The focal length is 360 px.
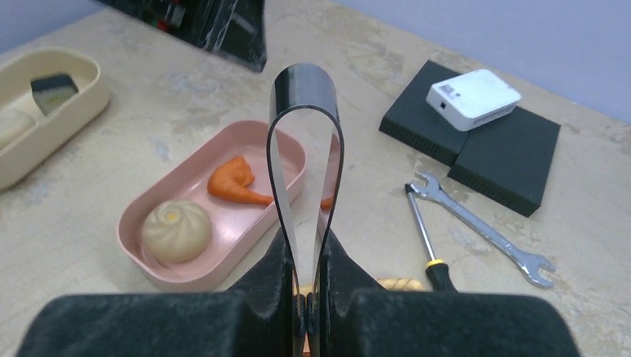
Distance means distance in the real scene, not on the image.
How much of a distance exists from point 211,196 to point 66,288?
5.76 inches

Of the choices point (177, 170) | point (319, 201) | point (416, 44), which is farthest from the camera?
point (416, 44)

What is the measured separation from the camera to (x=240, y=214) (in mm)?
356

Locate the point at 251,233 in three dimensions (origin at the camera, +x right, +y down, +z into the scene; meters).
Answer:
(-0.058, 0.050, 0.318)

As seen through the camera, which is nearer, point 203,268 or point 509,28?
point 203,268

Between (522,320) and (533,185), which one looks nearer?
(522,320)

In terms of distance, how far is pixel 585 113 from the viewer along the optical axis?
0.535 m

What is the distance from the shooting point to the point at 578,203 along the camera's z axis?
42.2 cm

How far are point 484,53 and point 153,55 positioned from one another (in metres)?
0.512

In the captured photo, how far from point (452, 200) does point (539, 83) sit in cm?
31.4

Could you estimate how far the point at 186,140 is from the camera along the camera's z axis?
1.349 ft

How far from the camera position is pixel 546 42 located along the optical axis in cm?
52.5

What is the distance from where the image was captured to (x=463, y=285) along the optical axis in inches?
13.46

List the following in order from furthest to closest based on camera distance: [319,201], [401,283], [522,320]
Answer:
[319,201] > [401,283] > [522,320]

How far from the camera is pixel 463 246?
1.206ft

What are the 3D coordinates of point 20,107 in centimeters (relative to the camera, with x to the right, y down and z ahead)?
(-34.1, -8.1, 40.1)

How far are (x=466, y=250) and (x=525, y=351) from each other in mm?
366

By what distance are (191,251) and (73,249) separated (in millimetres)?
114

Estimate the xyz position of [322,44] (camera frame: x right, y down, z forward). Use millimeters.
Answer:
(11, -211, 563)

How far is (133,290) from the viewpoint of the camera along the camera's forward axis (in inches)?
11.97

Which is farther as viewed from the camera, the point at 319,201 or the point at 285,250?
the point at 319,201

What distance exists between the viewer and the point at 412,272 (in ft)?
1.129

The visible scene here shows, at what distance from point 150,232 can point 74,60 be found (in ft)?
0.857
